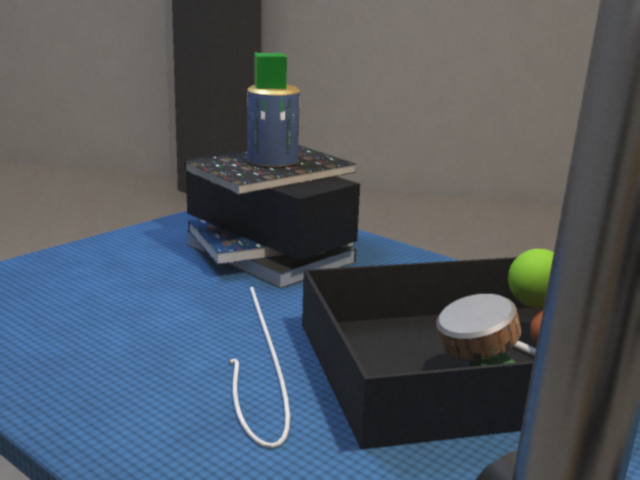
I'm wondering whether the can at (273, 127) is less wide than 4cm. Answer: no
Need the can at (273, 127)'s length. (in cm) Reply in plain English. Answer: Measured along its longest side, the can at (273, 127) is about 10.9cm.
